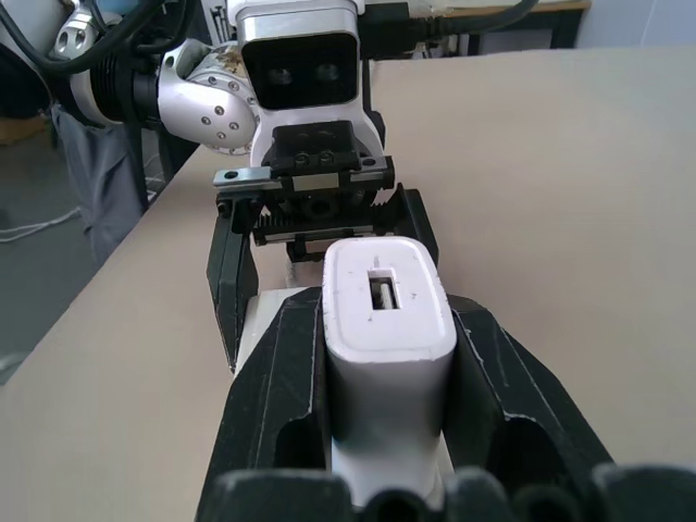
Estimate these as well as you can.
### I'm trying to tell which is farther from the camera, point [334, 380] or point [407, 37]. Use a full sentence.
Comparing point [334, 380] with point [407, 37], the object at greater depth is point [407, 37].

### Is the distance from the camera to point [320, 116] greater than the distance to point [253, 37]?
Yes.

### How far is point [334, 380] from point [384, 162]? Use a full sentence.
distance from point [334, 380] to point [384, 162] is roughly 12.2 centimetres

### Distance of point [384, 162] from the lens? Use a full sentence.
From the viewpoint of this photo, point [384, 162] is 17.7 centimetres away.

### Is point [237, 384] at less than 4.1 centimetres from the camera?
No.

